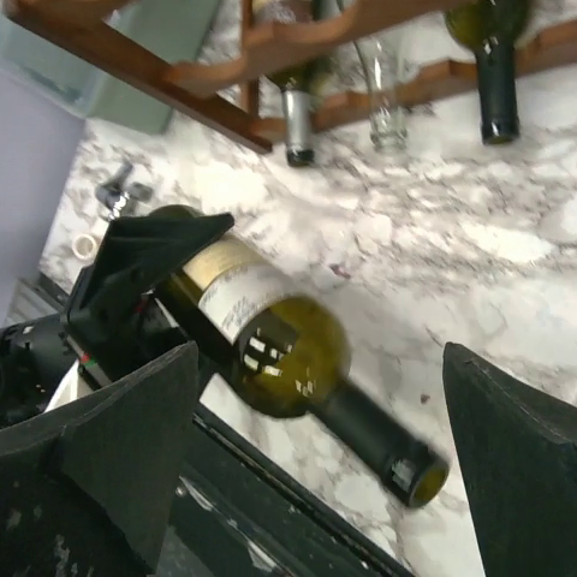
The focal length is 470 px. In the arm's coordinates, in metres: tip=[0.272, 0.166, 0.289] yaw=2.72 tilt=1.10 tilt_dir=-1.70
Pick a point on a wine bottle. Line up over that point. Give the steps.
Wine bottle: at (295, 81)
Going straight down, the gripper lands at: (500, 359)
Error right in the image ≈ -0.163 m
Error up in the image ≈ 0.271 m
Image right, in the arm's axes = (cos(yaw), sin(yaw)) = (cos(2.72), sin(2.72)) = (-0.912, 0.409)
Image up, in the arm's axes = (-sin(yaw), cos(yaw)) = (-0.409, -0.912)
Move = error right · image right + error up · image up = -0.163 · (-0.912, 0.409) + 0.271 · (-0.409, -0.912) = (0.038, -0.314) m
Goal = tip + move = (0.272, 0.166) + (0.038, -0.314) = (0.310, -0.148) m
Length of the move = √(0.038² + (-0.314)²) = 0.316 m
Lined up before the move (within 0.02 m)? 0.316 ≥ 0.02, so no
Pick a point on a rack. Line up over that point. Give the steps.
Rack: at (73, 24)
Going straight down, the gripper lands at: (500, 359)
Error right in the image ≈ -0.212 m
Error up in the image ≈ 0.226 m
Image right, in the arm's axes = (cos(yaw), sin(yaw)) = (cos(2.72), sin(2.72)) = (-0.912, 0.409)
Image up, in the arm's axes = (-sin(yaw), cos(yaw)) = (-0.409, -0.912)
Move = error right · image right + error up · image up = -0.212 · (-0.912, 0.409) + 0.226 · (-0.409, -0.912) = (0.101, -0.293) m
Goal = tip + move = (0.272, 0.166) + (0.101, -0.293) = (0.373, -0.127) m
Length of the move = √(0.101² + (-0.293)²) = 0.310 m
Lined up before the move (within 0.02 m)? 0.310 ≥ 0.02, so no
